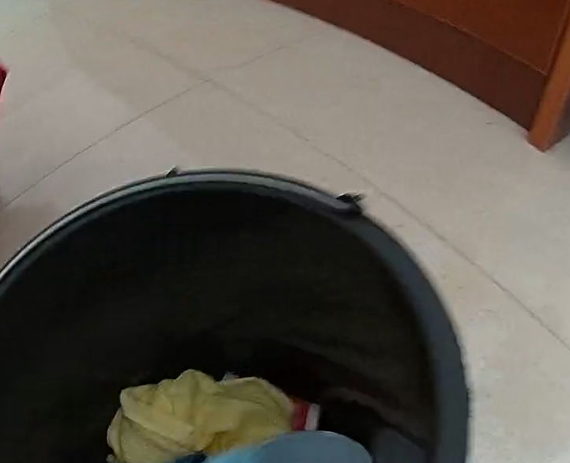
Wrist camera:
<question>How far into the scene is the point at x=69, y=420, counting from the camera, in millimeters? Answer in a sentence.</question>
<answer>It's roughly 275mm from the lens.</answer>
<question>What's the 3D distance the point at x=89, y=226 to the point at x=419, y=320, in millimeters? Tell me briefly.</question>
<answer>approx 173mm</answer>
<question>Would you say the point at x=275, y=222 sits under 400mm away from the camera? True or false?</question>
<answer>True.</answer>
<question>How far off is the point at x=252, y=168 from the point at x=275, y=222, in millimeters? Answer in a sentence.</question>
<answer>The distance is about 372mm.</answer>
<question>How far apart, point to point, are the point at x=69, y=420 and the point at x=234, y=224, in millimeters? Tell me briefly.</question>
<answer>roughly 165mm</answer>
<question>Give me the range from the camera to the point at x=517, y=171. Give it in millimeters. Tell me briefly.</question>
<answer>Looks like 597mm.</answer>
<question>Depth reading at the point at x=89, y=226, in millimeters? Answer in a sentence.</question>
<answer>It's 246mm away.</answer>
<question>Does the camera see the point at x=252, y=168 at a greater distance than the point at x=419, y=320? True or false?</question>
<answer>True.</answer>
